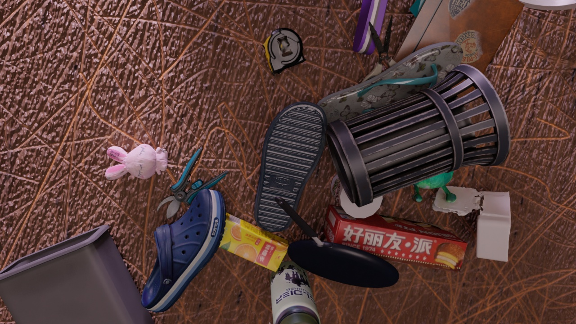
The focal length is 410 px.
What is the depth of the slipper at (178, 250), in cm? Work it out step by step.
Edge pixels: (224, 200), (141, 301)
True size parallel to the image plane ≈ 23.1 cm
Size in the image = sqrt((224 - 141)^2 + (301 - 200)^2) = 131 px
Depth = focal length * true size / size in the image = 410 * 23.1 / 131 = 72.3 cm
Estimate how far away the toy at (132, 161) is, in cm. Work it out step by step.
Edge pixels: (106, 153), (167, 152)
True size parallel to the image plane ≈ 11.0 cm
Size in the image = sqrt((167 - 106)^2 + (153 - 152)^2) = 61 px
Depth = focal length * true size / size in the image = 410 * 11.0 / 61 = 73.9 cm
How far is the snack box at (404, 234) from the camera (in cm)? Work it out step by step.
Edge pixels: (323, 225), (464, 252)
True size parallel to the image plane ≈ 26.6 cm
Size in the image = sqrt((464 - 323)^2 + (252 - 225)^2) = 144 px
Depth = focal length * true size / size in the image = 410 * 26.6 / 144 = 75.7 cm
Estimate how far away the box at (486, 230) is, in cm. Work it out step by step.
Edge pixels: (432, 207), (510, 207)
True size parallel to the image plane ≈ 14.7 cm
Size in the image = 510 - 432 = 78 px
Depth = focal length * true size / size in the image = 410 * 14.7 / 78 = 77.3 cm
